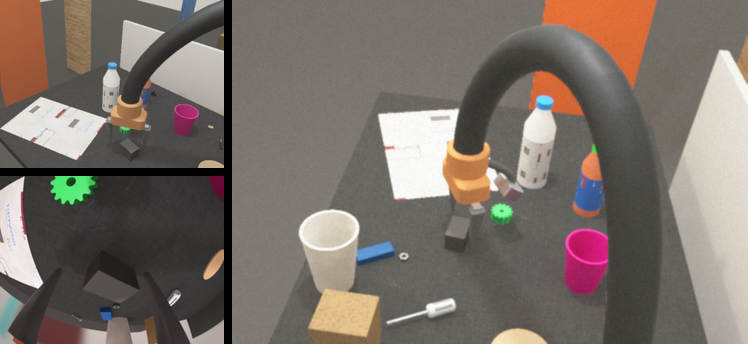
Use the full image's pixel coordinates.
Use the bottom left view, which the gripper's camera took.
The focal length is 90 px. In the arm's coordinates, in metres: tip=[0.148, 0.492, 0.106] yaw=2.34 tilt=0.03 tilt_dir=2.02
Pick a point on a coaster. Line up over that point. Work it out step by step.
Coaster: at (212, 264)
Where the gripper would land: (102, 261)
Error right in the picture ≈ 0.238 m
Error up in the picture ≈ 0.000 m
Picture right, in the arm's axes = (cos(yaw), sin(yaw)) = (cos(2.34), sin(2.34)) = (-0.696, 0.718)
Picture up, in the arm's axes = (-sin(yaw), cos(yaw)) = (-0.718, -0.696)
Move = error right · picture right + error up · picture up = 0.238 · (-0.696, 0.718) + 0.000 · (-0.718, -0.696) = (-0.166, 0.171) m
New position = tip + move = (0.148, 0.492) + (-0.166, 0.171) = (-0.018, 0.663) m
Length of the move = √((-0.166)² + 0.171²) = 0.238 m
Lined up already (within 0.02 m)? 0.238 ≥ 0.02, so no
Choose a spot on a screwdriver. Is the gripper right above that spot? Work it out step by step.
Screwdriver: at (173, 296)
Where the gripper would land: (102, 261)
Error right in the picture ≈ 0.141 m
Error up in the picture ≈ -0.075 m
Picture right, in the arm's axes = (cos(yaw), sin(yaw)) = (cos(2.34), sin(2.34)) = (-0.696, 0.718)
Picture up, in the arm's axes = (-sin(yaw), cos(yaw)) = (-0.718, -0.696)
Move = error right · picture right + error up · picture up = 0.141 · (-0.696, 0.718) + (-0.075) · (-0.718, -0.696) = (-0.044, 0.153) m
New position = tip + move = (0.148, 0.492) + (-0.044, 0.153) = (0.104, 0.645) m
Length of the move = √((-0.044)² + 0.153²) = 0.159 m
Lined up (within 0.02 m)? 0.159 ≥ 0.02, so no
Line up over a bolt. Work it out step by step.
Bolt: at (79, 318)
Where the gripper would land: (102, 261)
Error right in the picture ≈ -0.080 m
Error up in the picture ≈ -0.212 m
Picture right, in the arm's axes = (cos(yaw), sin(yaw)) = (cos(2.34), sin(2.34)) = (-0.696, 0.718)
Picture up, in the arm's axes = (-sin(yaw), cos(yaw)) = (-0.718, -0.696)
Move = error right · picture right + error up · picture up = -0.080 · (-0.696, 0.718) + (-0.212) · (-0.718, -0.696) = (0.208, 0.090) m
New position = tip + move = (0.148, 0.492) + (0.208, 0.090) = (0.356, 0.582) m
Length of the move = √(0.208² + 0.090²) = 0.227 m
Lined up already (within 0.02 m)? 0.227 ≥ 0.02, so no
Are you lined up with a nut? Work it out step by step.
Nut: at (116, 305)
Where the gripper would land: (102, 261)
Error right in the picture ≈ 0.024 m
Error up in the picture ≈ -0.105 m
Picture right, in the arm's axes = (cos(yaw), sin(yaw)) = (cos(2.34), sin(2.34)) = (-0.696, 0.718)
Picture up, in the arm's axes = (-sin(yaw), cos(yaw)) = (-0.718, -0.696)
Move = error right · picture right + error up · picture up = 0.024 · (-0.696, 0.718) + (-0.105) · (-0.718, -0.696) = (0.059, 0.090) m
New position = tip + move = (0.148, 0.492) + (0.059, 0.090) = (0.207, 0.582) m
Length of the move = √(0.059² + 0.090²) = 0.108 m
Lined up (within 0.02 m)? 0.108 ≥ 0.02, so no
